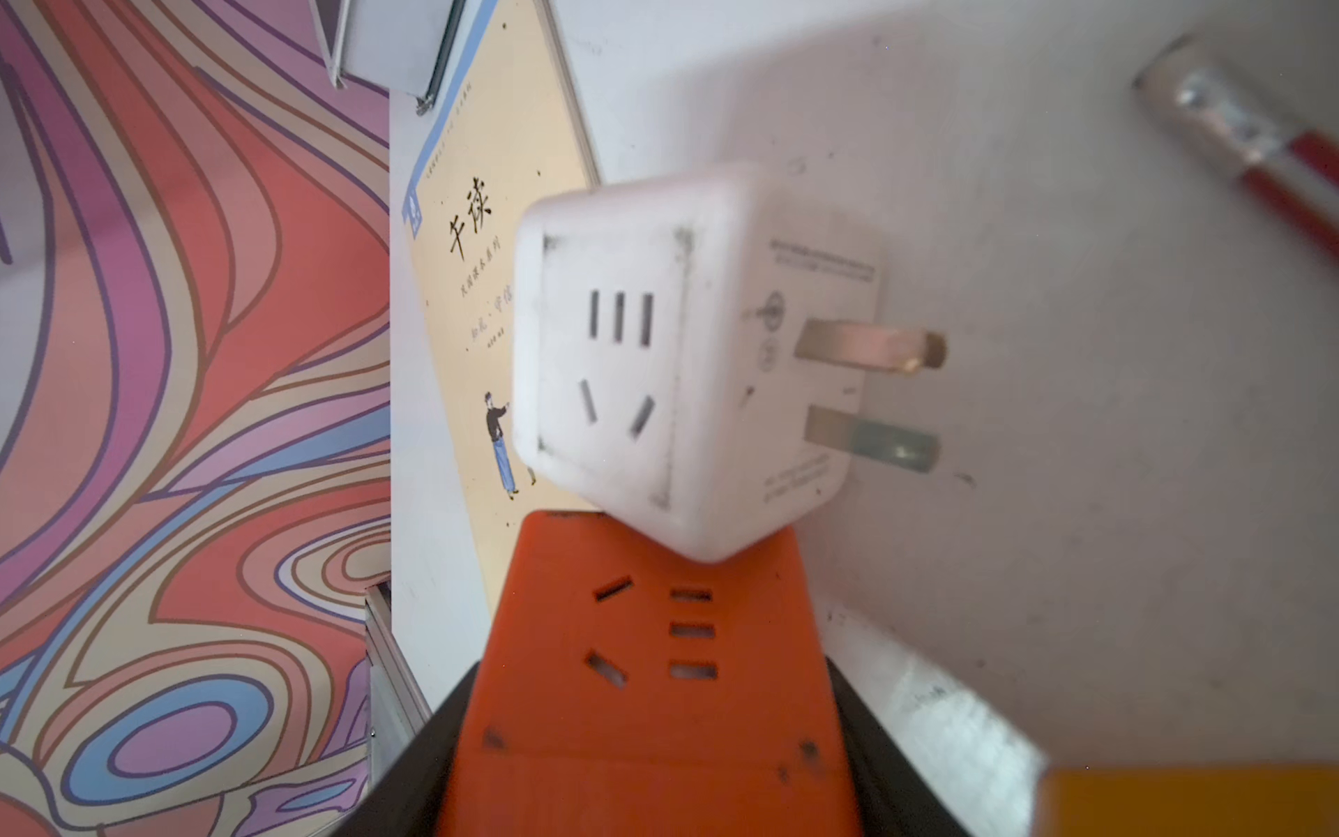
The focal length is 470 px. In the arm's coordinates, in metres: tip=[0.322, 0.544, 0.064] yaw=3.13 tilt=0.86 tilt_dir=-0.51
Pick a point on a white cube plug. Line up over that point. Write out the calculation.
White cube plug: pixel (653, 363)
Where the gripper would land: (774, 606)
Gap right in the image ≈ 0.009 m (measured parallel to the ground, though from here the point appears left of the landing spot)
Gap up in the image ≈ 0.060 m
Image right, in the arm's axes = (cos(yaw), sin(yaw)) = (cos(3.13), sin(3.13)) = (-1.000, 0.012)
Image up, in the arm's axes = (-sin(yaw), cos(yaw)) = (-0.012, -1.000)
Move = gap right × image right + gap up × image up = 0.009 × (-1.000, 0.012) + 0.060 × (-0.012, -1.000) = (-0.010, -0.060) m
Goal = tip + move = (0.322, 0.544) + (-0.010, -0.060) = (0.312, 0.484) m
Distance to move = √((-0.010)² + (-0.060)²) = 0.061 m
Lined up before the move (within 0.02 m)? 0.061 ≥ 0.02, so no
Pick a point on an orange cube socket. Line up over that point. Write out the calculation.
Orange cube socket: pixel (653, 651)
Where the gripper would land: (774, 606)
Gap right in the image ≈ 0.015 m (measured parallel to the ground, though from here the point appears left of the landing spot)
Gap up in the image ≈ 0.019 m (measured parallel to the ground, though from here the point appears below the landing spot)
Image right, in the arm's axes = (cos(yaw), sin(yaw)) = (cos(3.13), sin(3.13)) = (-1.000, 0.012)
Image up, in the arm's axes = (-sin(yaw), cos(yaw)) = (-0.012, -1.000)
Move = gap right × image right + gap up × image up = 0.015 × (-1.000, 0.012) + 0.019 × (-0.012, -1.000) = (-0.015, -0.019) m
Goal = tip + move = (0.322, 0.544) + (-0.015, -0.019) = (0.307, 0.525) m
Distance to move = √((-0.015)² + (-0.019)²) = 0.024 m
Lined up before the move (within 0.02 m)? 0.024 ≥ 0.02, so no
